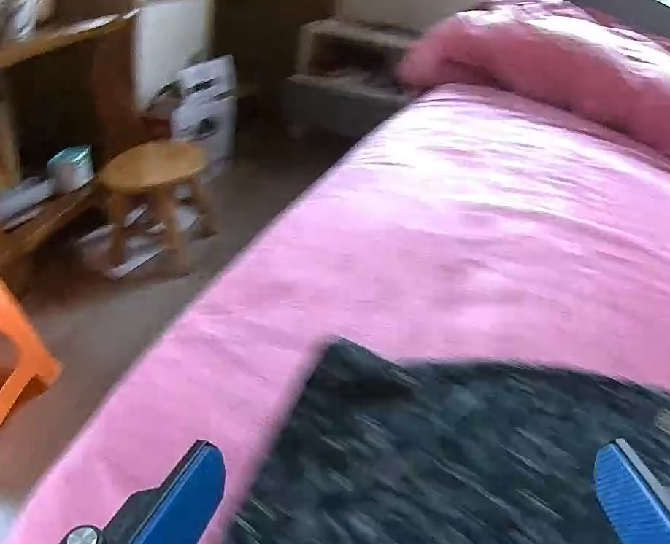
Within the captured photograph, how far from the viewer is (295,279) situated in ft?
0.87

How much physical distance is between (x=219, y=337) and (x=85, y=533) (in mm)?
170

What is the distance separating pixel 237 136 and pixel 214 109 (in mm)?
335

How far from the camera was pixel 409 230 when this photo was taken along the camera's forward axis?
1.006ft

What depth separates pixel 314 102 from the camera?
53.73 inches

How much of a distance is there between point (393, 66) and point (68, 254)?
42.63 inches

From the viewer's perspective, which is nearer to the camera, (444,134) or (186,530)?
(186,530)

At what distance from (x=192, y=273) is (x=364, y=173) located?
66.1 centimetres

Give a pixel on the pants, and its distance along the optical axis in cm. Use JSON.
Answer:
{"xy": [482, 526], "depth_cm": 14.3}

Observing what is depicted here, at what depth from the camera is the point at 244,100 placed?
1.45 m

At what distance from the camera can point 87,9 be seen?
35.30 inches

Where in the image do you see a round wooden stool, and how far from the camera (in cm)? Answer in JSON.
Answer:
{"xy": [154, 176], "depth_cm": 87.7}

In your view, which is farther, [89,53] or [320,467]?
[89,53]

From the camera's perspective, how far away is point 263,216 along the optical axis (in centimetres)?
113.7

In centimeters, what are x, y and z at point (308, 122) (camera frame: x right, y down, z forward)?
(-9.6, -48.2, 141.6)

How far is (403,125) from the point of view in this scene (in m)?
0.51

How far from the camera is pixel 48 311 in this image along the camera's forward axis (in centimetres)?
82.0

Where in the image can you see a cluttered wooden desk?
(20, 52)

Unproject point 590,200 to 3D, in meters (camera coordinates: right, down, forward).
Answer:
(0.252, -0.079, 0.400)

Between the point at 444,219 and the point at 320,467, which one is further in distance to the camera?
the point at 444,219
